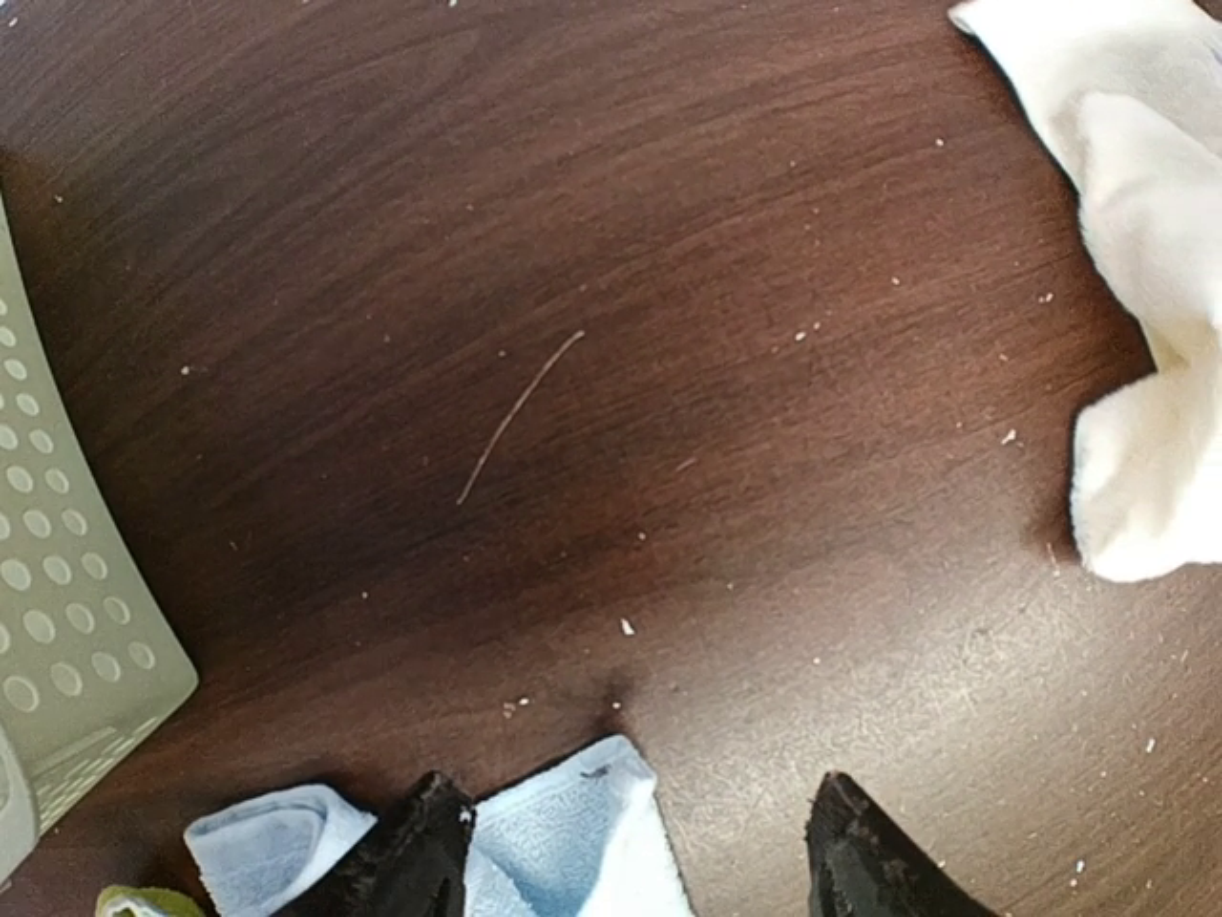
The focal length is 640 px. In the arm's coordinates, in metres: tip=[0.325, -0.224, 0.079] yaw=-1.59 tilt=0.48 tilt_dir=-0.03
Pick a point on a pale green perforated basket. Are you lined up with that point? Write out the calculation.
Pale green perforated basket: pixel (96, 669)
Going straight down, the gripper lands at: (632, 693)
Gap right in the image ≈ -0.137 m
Gap up in the image ≈ 0.005 m
Image right, in the arm's axes = (cos(yaw), sin(yaw)) = (cos(-1.59), sin(-1.59)) = (-0.019, -1.000)
Image up, in the arm's axes = (-sin(yaw), cos(yaw)) = (1.000, -0.019)
Move = gap right · image right + gap up · image up = -0.137 · (-0.019, -1.000) + 0.005 · (1.000, -0.019) = (0.008, 0.137) m
Goal = tip + move = (0.325, -0.224) + (0.008, 0.137) = (0.333, -0.087) m
Distance to move = √(0.008² + 0.137²) = 0.137 m
Lined up (within 0.02 m)? 0.137 ≥ 0.02, so no
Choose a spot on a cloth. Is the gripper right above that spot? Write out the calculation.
Cloth: pixel (260, 851)
Going straight down, the gripper lands at: (632, 693)
Gap right in the image ≈ -0.113 m
Gap up in the image ≈ -0.057 m
Image right, in the arm's axes = (cos(yaw), sin(yaw)) = (cos(-1.59), sin(-1.59)) = (-0.019, -1.000)
Image up, in the arm's axes = (-sin(yaw), cos(yaw)) = (1.000, -0.019)
Move = gap right · image right + gap up · image up = -0.113 · (-0.019, -1.000) + (-0.057) · (1.000, -0.019) = (-0.055, 0.114) m
Goal = tip + move = (0.325, -0.224) + (-0.055, 0.114) = (0.270, -0.110) m
Distance to move = √((-0.055)² + 0.114²) = 0.127 m
Lined up (within 0.02 m)? 0.127 ≥ 0.02, so no
